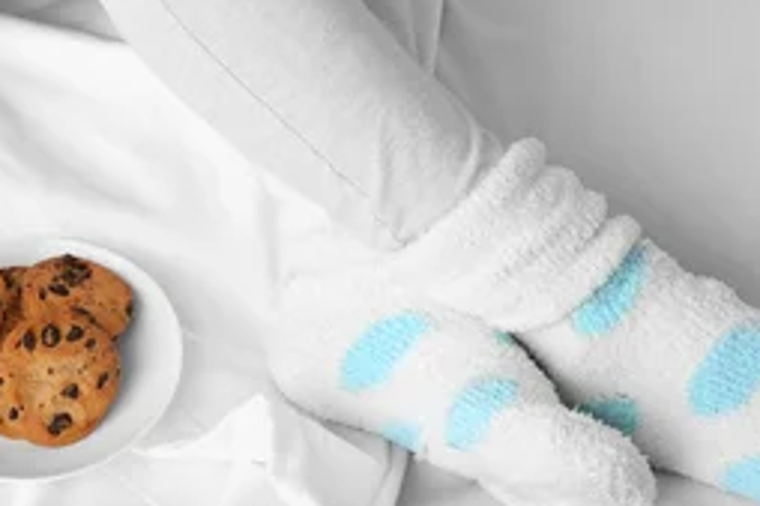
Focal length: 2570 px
How wide is the chocolate chip cookie near 55,378 where the fingers would close on it, in metres? -> approximately 0.07 m
